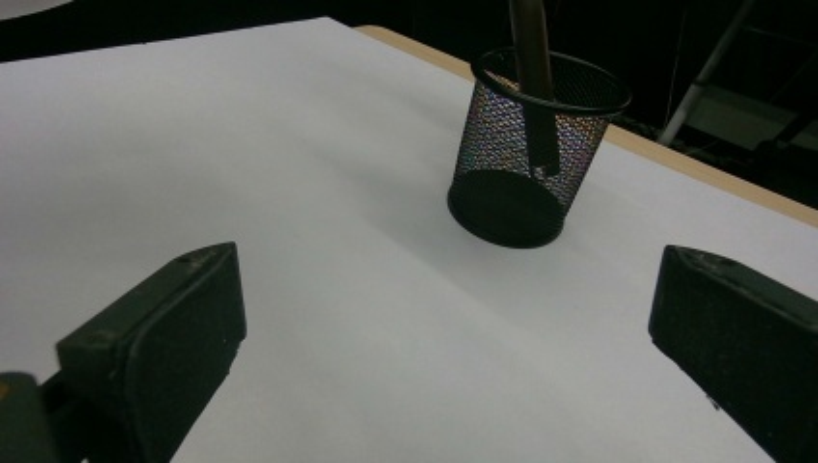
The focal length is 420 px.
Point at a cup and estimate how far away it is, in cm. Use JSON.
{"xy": [525, 157], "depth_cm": 22.9}
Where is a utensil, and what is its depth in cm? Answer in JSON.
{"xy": [535, 66], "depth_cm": 23.3}
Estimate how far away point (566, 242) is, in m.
0.282
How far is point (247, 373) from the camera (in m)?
0.186
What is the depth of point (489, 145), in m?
0.238
